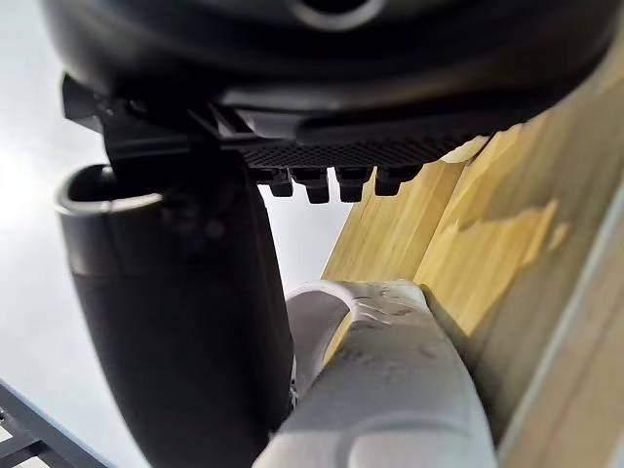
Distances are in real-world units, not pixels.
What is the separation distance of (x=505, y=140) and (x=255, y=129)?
13.7 centimetres

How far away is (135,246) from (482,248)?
0.385 ft

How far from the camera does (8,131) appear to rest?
0.429m

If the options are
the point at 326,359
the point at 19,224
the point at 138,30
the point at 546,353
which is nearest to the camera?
the point at 138,30

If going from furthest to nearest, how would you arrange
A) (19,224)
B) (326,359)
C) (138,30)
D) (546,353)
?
(19,224)
(326,359)
(546,353)
(138,30)

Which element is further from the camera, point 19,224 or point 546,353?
point 19,224

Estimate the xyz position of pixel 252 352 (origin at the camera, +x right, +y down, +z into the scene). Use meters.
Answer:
(-0.015, 0.025, 0.066)

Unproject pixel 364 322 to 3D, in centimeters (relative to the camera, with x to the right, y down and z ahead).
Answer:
(1.5, 2.7, 9.6)

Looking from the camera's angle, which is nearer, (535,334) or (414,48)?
(414,48)

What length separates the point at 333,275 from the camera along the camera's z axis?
8.84 inches

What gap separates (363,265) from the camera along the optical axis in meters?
0.213

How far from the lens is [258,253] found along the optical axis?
2.55 inches

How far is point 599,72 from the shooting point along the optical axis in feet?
0.285

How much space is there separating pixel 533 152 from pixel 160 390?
13.9 centimetres

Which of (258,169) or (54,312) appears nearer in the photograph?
(258,169)

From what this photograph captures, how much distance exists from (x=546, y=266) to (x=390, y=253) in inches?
5.02

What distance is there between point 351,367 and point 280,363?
18mm

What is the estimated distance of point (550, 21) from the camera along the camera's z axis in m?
0.040

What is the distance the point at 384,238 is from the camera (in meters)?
0.209

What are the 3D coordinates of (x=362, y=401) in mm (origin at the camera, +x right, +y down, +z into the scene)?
(9, 34, 62)

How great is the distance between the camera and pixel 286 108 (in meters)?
0.050

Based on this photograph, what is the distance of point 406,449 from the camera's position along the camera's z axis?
0.051 metres

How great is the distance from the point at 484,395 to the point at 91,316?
0.304 feet
